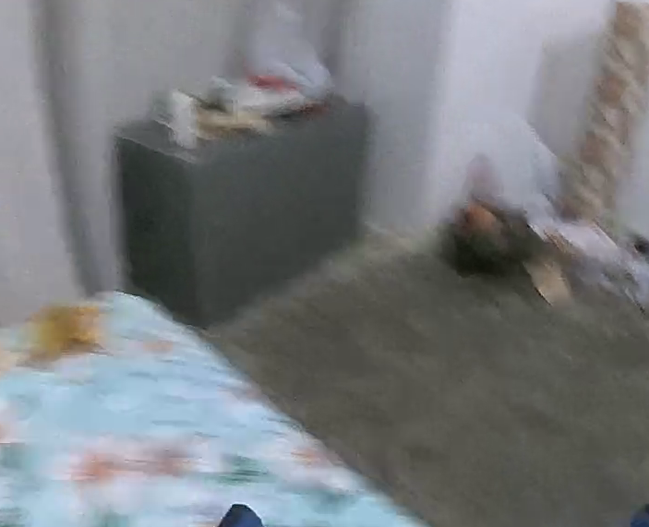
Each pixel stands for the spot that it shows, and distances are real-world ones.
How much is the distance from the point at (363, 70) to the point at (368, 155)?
0.3 meters
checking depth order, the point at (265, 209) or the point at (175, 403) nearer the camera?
the point at (175, 403)
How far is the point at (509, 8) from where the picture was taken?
1.4 meters
